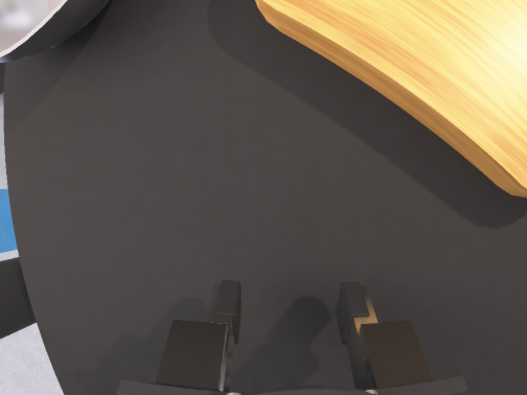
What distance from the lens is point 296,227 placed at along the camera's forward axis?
0.474ft

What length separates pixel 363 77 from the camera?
5.23 inches

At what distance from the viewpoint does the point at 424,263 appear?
135mm

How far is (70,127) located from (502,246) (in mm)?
240

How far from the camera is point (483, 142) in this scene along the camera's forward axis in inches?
4.26

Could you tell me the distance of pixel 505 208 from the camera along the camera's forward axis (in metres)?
0.127

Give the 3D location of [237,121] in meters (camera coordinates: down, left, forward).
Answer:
(-0.035, 0.012, 0.148)

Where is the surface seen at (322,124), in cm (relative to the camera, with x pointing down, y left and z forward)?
(-3.3, -2.6, 14.1)

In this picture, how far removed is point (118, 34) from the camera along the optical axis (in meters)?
0.158

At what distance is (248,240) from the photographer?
5.85 inches

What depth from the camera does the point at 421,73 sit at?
0.130 m

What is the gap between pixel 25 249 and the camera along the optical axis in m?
0.175

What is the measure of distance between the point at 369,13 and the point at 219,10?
7.5 centimetres

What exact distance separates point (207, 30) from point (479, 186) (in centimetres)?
15.2

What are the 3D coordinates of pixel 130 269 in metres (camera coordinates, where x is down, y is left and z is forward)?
(0.038, 0.070, 0.160)
